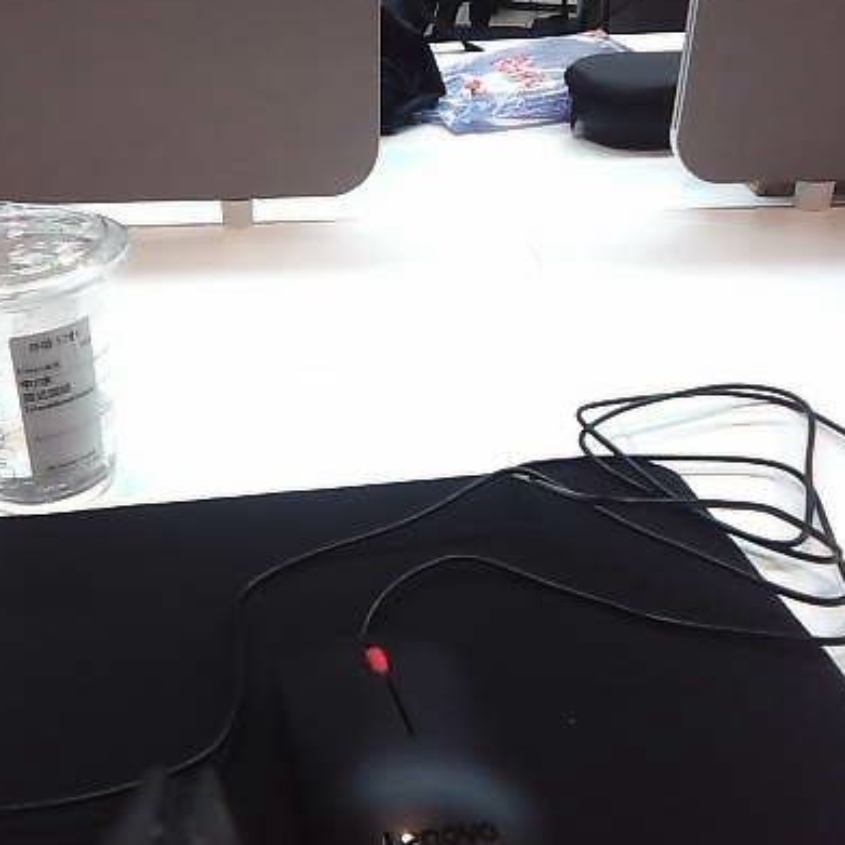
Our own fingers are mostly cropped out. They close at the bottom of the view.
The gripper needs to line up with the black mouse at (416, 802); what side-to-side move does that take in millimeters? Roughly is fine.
39 mm to the right
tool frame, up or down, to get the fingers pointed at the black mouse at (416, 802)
down
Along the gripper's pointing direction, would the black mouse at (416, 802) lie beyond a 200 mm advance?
no
